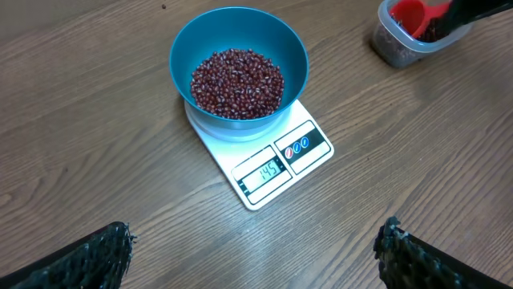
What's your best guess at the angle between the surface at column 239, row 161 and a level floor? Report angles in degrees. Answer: 6
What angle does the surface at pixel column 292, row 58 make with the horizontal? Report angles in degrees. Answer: 76
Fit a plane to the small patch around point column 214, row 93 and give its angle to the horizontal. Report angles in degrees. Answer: 6
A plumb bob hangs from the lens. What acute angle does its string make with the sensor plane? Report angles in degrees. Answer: 68
